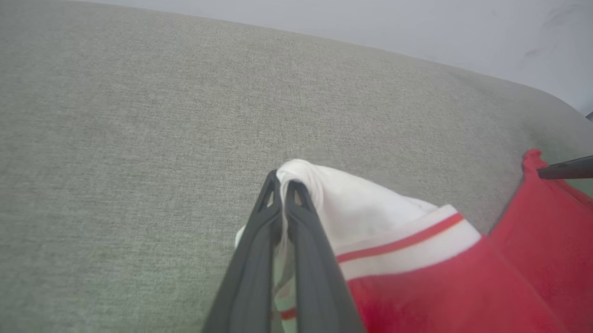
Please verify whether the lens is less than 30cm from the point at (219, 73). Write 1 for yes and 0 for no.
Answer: 1
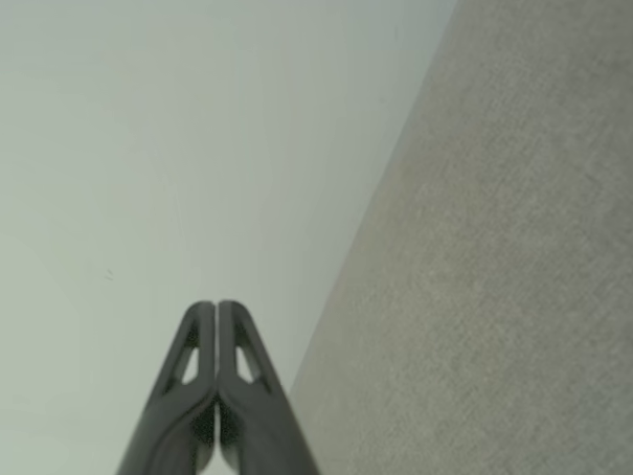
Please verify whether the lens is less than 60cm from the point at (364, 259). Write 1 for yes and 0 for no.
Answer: 1
